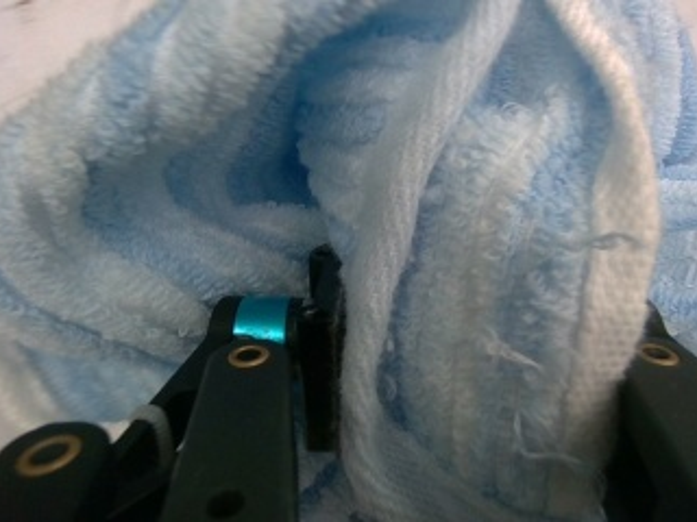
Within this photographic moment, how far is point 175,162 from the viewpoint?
0.092m

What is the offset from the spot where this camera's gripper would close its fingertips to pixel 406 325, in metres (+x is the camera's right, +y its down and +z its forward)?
(-0.005, 0.004, -0.035)

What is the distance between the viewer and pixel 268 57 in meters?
0.082

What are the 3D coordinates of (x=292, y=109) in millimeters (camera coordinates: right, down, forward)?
(-11, -29, 92)

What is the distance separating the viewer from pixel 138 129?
8.5cm

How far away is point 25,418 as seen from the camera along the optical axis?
9.1 cm

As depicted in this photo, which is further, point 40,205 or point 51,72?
point 51,72

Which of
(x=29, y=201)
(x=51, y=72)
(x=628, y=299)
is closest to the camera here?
(x=628, y=299)

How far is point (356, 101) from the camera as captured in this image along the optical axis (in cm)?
8.6

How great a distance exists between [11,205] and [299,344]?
2.28 inches

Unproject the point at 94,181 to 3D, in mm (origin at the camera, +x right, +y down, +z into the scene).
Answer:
(-47, -15, 89)

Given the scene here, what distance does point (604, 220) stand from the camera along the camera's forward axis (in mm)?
68

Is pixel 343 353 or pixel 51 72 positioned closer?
pixel 343 353

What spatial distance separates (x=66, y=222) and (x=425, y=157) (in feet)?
0.221

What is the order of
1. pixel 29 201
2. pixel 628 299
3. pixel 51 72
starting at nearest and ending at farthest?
pixel 628 299 < pixel 29 201 < pixel 51 72

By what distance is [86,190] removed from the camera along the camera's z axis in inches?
3.52

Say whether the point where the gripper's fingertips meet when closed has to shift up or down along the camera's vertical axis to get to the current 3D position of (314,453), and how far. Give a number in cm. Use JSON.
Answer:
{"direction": "down", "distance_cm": 2.8}

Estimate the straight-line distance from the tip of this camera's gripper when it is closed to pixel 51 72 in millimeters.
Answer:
135

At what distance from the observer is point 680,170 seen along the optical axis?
93mm

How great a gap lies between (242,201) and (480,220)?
0.050 meters

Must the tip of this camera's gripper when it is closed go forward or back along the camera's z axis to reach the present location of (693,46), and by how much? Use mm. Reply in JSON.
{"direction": "forward", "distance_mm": 43}

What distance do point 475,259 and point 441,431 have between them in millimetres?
28

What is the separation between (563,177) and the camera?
71mm

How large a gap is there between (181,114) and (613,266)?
74mm

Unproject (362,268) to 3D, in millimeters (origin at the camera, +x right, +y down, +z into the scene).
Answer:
(2, 1, 78)

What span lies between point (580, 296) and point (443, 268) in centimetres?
2.1
